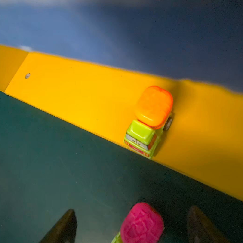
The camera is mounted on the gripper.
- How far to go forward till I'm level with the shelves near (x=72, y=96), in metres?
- 0.133m
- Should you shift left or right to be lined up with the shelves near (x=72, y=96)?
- left
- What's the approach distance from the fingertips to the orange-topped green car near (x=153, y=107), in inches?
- 2.1in
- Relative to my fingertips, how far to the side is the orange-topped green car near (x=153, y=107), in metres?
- 0.020m right
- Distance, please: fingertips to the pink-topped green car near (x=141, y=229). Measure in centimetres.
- 1.7cm
